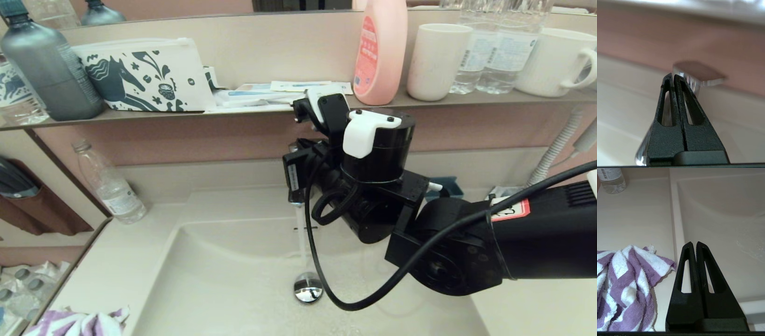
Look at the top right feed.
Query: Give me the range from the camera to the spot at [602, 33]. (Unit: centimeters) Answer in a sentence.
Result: The spot at [602, 33] sits 31 cm from the camera.
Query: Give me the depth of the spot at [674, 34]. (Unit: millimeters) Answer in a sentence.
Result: The distance between the lens and the spot at [674, 34] is 261 mm.
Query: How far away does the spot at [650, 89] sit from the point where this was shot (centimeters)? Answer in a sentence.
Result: The spot at [650, 89] is at a depth of 36 cm.
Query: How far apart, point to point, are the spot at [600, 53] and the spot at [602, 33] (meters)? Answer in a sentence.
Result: The distance separating the spot at [600, 53] and the spot at [602, 33] is roughly 0.07 m.
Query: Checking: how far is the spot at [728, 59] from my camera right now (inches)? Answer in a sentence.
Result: The spot at [728, 59] lies at roughly 10 in from the camera.
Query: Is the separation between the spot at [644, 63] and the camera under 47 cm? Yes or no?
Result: Yes.
